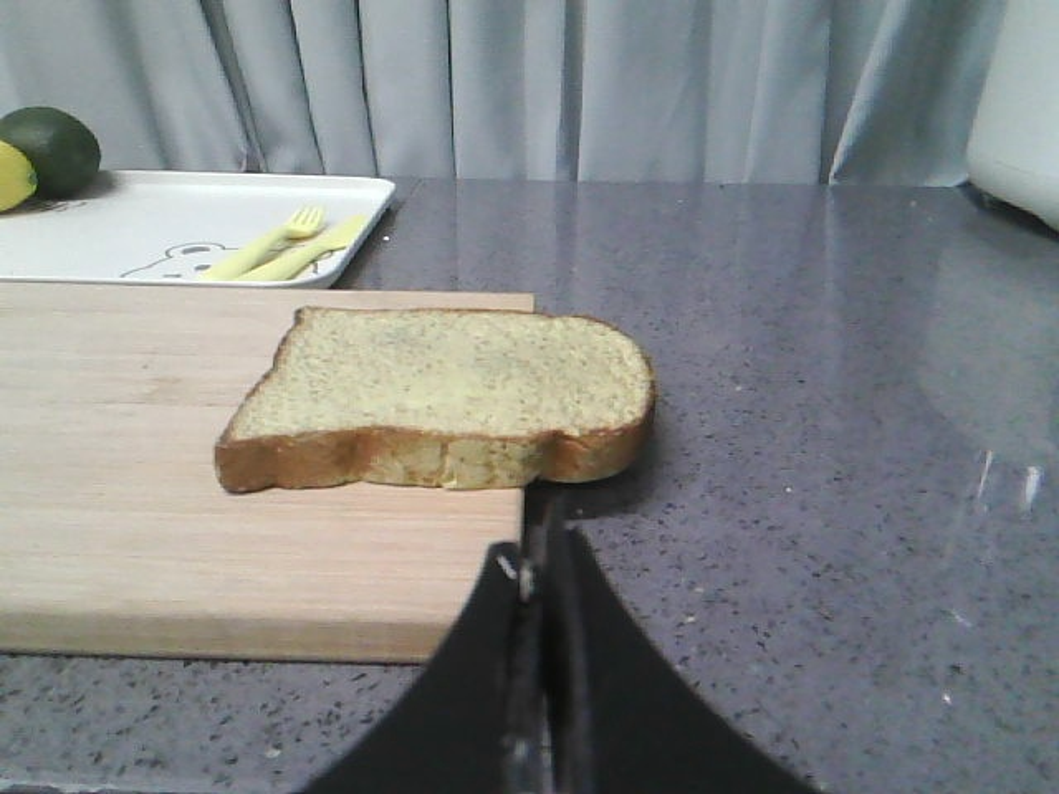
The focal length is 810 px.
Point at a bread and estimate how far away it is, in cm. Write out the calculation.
Location: (450, 397)
Opposite edges: (244, 400), (655, 394)
Span in the image = √((655 − 244)² + (400 − 394)²) = 411 px
Physical span ≈ 13.9 cm
Distance = focal length × physical span / span in the image = 810 × 13.9 / 411 = 27.4 cm
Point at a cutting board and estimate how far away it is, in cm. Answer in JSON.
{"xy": [129, 558], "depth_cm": 22.5}
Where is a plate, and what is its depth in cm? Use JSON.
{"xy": [144, 227], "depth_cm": 55.0}
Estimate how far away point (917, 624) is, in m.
0.227
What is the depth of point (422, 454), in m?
0.254
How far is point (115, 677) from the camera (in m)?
0.207
